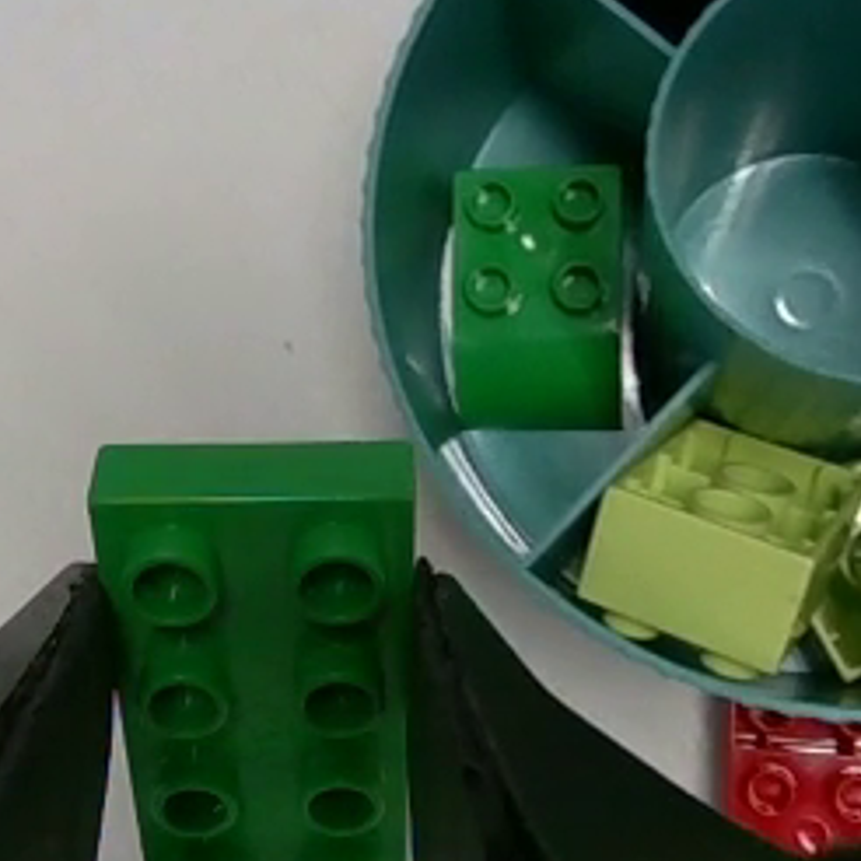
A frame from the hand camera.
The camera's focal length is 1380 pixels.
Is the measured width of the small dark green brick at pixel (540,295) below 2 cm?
no
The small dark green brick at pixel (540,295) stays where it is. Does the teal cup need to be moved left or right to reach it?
right
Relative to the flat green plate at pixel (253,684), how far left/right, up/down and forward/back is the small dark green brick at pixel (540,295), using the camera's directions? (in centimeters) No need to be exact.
right: 5 cm; up: 5 cm; forward: 11 cm
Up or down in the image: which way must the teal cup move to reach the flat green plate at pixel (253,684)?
down
